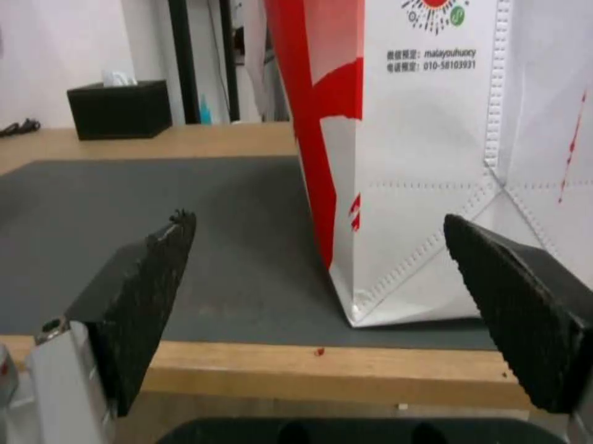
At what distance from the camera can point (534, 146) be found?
0.212 meters

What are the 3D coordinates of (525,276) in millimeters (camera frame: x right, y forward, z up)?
(64, 84, -12)

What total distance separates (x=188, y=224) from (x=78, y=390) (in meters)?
0.066

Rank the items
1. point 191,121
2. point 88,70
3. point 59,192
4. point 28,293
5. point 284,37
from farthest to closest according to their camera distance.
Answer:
point 191,121 → point 88,70 → point 59,192 → point 28,293 → point 284,37

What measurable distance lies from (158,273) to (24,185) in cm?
63.5

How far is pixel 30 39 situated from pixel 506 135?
3.656ft

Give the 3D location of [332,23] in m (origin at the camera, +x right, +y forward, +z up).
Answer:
(0.025, 0.214, 0.106)

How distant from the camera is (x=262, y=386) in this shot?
0.824ft

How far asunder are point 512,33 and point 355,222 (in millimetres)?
141

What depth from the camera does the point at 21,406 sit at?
6.5cm

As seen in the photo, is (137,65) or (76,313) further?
(137,65)

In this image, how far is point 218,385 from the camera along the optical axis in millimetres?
254

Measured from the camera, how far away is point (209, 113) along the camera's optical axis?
1.164 meters

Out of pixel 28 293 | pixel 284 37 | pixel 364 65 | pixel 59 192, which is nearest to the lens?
pixel 364 65

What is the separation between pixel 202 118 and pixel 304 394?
988 mm

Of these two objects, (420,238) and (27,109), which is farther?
(27,109)

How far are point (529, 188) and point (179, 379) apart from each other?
11.86 inches

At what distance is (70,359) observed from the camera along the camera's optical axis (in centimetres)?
6.4

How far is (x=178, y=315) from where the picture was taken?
0.290m

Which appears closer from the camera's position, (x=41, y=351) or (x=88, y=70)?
(x=41, y=351)

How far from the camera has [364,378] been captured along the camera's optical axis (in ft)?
0.799

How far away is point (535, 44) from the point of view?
196mm

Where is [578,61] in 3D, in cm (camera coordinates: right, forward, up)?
(18.4, 19.6, 7.8)
